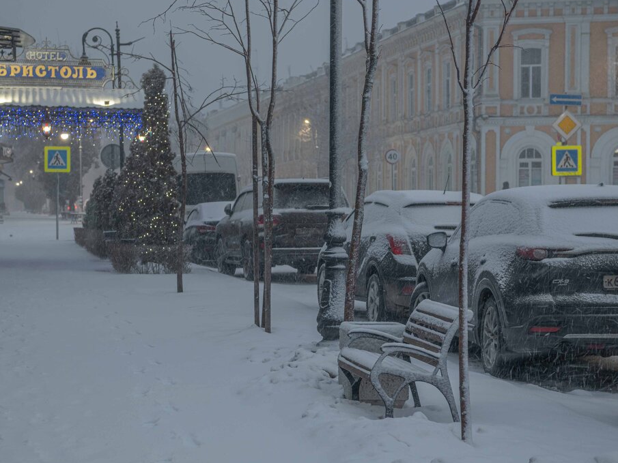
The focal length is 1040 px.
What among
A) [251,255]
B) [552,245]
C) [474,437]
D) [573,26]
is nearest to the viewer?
[474,437]

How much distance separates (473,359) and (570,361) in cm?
94

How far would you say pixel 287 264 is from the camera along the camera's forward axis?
18382 mm

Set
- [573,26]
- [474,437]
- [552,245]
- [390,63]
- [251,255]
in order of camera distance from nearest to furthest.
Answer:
[474,437]
[552,245]
[251,255]
[573,26]
[390,63]

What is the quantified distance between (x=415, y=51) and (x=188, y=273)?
3629 centimetres

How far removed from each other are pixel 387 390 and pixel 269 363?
2034 mm

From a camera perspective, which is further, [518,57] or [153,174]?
[518,57]

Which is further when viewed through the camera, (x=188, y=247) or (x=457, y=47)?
(x=457, y=47)

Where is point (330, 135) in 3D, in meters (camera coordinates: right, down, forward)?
(0.21, -0.95, 10.27)

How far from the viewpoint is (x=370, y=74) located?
28.3 ft

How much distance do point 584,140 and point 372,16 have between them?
40.4 m

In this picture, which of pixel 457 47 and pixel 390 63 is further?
pixel 390 63

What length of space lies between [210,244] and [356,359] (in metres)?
18.1

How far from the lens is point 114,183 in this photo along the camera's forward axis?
26.5 meters

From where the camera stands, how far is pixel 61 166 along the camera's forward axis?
111 ft

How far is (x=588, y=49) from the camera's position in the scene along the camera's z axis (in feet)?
155

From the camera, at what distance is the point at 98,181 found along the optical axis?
2991 cm

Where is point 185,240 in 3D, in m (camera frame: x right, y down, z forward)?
(-3.12, 0.22, 26.07)

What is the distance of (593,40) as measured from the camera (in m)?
47.2

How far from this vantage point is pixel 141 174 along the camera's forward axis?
2128 cm

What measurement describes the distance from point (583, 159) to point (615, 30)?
19.6 feet

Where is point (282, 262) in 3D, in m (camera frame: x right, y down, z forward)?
(-0.47, 0.55, 18.41)

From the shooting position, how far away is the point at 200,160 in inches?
1236
